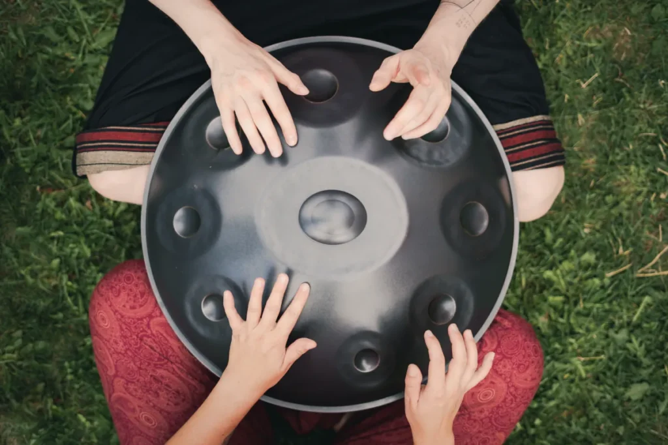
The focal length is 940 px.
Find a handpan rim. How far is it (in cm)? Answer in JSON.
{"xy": [175, 123], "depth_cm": 131.7}
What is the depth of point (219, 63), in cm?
128.1
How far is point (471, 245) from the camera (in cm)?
127.6
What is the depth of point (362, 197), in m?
1.237
